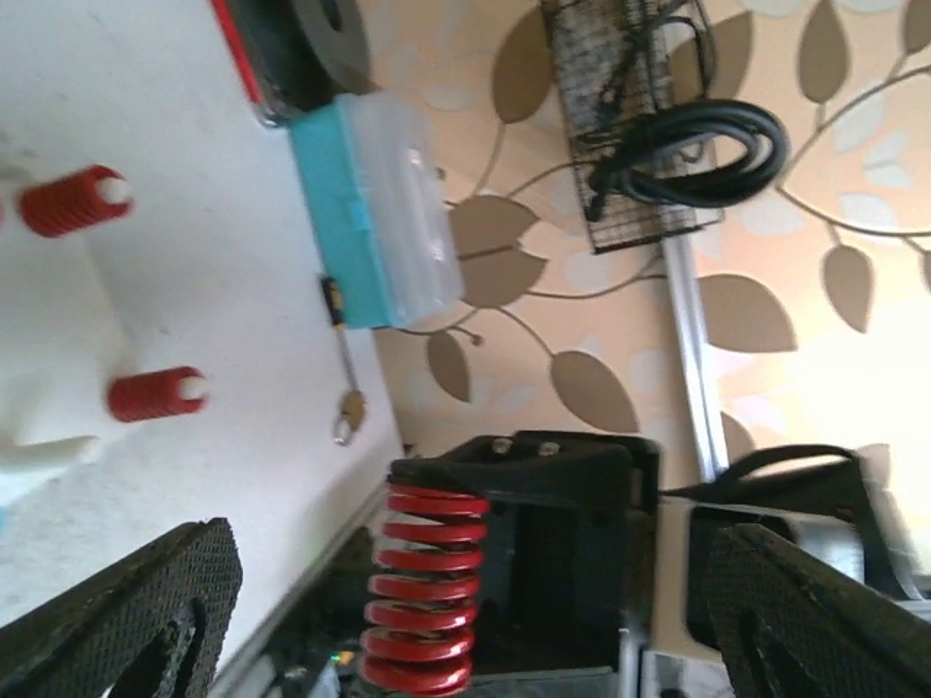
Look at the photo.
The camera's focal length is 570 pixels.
Quick one: gripper-relative move to the large red spring at pixel (422, 640), all three components in m? 0.014 left, 0.053 down and 0.024 forward
